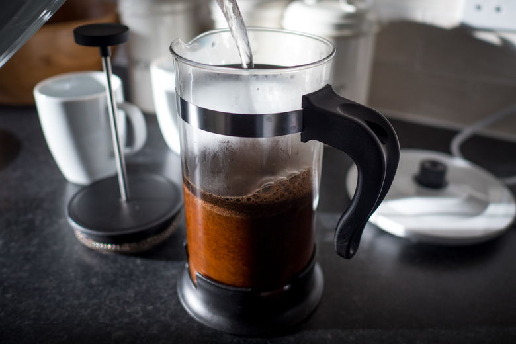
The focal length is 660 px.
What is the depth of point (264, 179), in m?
0.497
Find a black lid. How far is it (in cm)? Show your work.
Pixel: (127, 214)
Edges: (69, 218), (181, 201)
Size in pixels = sqrt((181 - 69)^2 + (218 - 201)^2) = 113 px
Physical size ≈ 10.6 cm
Depth = focal length * physical size / size in pixels = 660 * 10.6 / 113 = 61.9 cm
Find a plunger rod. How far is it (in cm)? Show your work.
Pixel: (115, 131)
Edges: (106, 47), (126, 200)
Size in pixels = sqrt((126 - 106)^2 + (200 - 47)^2) = 154 px
Physical size ≈ 14.1 cm
Depth = focal length * physical size / size in pixels = 660 * 14.1 / 154 = 60.4 cm
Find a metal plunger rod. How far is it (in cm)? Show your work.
Pixel: (104, 43)
Edges: (100, 24), (125, 201)
Size in pixels = sqrt((125 - 100)^2 + (201 - 24)^2) = 179 px
Physical size ≈ 15.0 cm
Depth = focal length * physical size / size in pixels = 660 * 15.0 / 179 = 55.3 cm
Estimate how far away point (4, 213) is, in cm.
65.9
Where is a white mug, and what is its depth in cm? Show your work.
Pixel: (85, 124)
Edges: (60, 74), (112, 174)
Size in pixels = sqrt((112 - 60)^2 + (174 - 74)^2) = 113 px
Physical size ≈ 11.3 cm
Depth = focal length * physical size / size in pixels = 660 * 11.3 / 113 = 66.0 cm
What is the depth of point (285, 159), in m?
0.498
